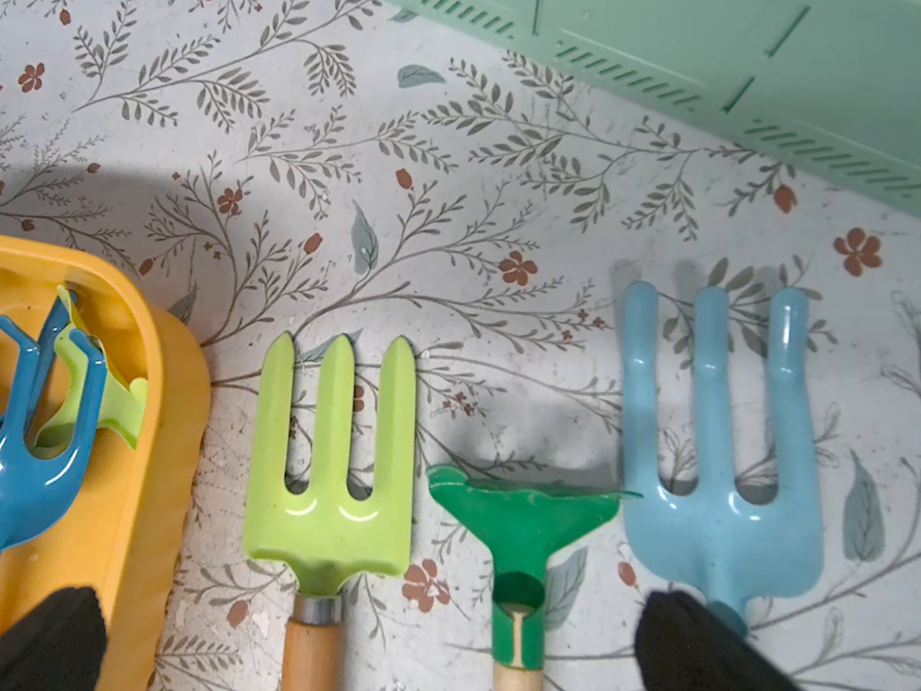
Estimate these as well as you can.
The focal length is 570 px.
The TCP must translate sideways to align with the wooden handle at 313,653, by 2.5 centimeters left.
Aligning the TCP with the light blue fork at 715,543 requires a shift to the right.
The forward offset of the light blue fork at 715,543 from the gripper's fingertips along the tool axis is 8.9 centimeters.
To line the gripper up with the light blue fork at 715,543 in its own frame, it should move 12.4 centimeters right and 8.3 centimeters down.
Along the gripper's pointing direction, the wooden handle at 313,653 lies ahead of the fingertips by 7.3 centimeters.
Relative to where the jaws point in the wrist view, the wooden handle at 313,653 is 12.0 centimeters down.
